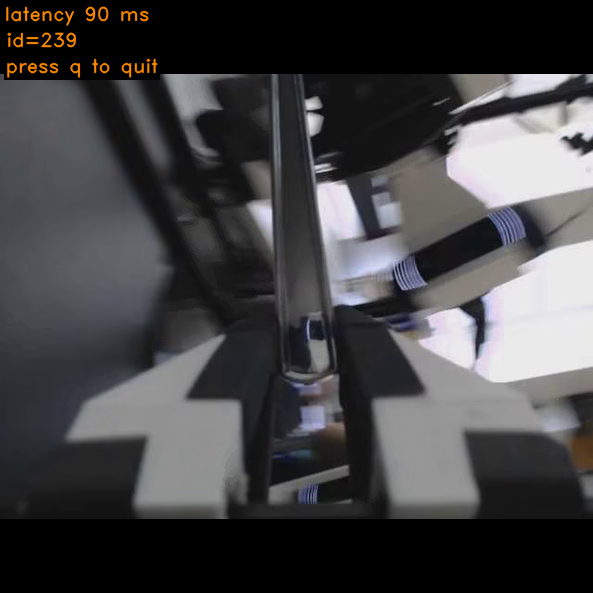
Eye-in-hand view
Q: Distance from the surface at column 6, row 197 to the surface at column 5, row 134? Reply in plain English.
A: ~2.1 inches
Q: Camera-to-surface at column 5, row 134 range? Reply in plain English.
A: Looks like 17.9 inches.
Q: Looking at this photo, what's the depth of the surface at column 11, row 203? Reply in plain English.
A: 17.6 inches.
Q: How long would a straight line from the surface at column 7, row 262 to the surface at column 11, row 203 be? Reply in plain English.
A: The distance is about 1.9 inches.
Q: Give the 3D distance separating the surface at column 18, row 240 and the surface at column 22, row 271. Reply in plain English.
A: Approximately 0.9 inches.
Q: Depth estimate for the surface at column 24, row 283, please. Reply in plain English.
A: 17.5 inches from the camera.
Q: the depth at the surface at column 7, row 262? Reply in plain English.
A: Somewhere near 16.9 inches.
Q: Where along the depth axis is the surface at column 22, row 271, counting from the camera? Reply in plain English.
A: It's about 17.5 inches away.
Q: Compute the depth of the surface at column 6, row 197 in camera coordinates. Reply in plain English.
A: Depth: 17.4 inches.
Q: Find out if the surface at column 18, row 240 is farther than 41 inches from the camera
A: No
